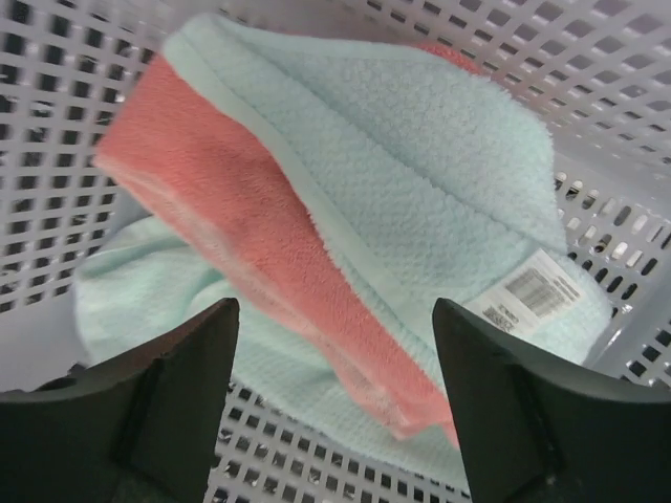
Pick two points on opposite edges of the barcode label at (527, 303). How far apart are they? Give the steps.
Physical size ≈ 2.4 cm
Opposite edges: (506, 275), (541, 322)
Size in pixels = √((541 − 506)² + (322 − 275)²) = 59 px
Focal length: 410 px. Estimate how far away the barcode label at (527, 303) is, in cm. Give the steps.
Depth = focal length × physical size / size in pixels = 410 × 2.4 / 59 = 16.7 cm
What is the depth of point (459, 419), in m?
0.121
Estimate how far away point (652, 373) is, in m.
0.202
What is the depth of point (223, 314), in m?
0.133
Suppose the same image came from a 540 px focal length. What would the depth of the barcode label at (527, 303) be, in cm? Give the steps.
Depth = focal length × physical size / size in pixels = 540 × 2.4 / 59 = 22.0 cm
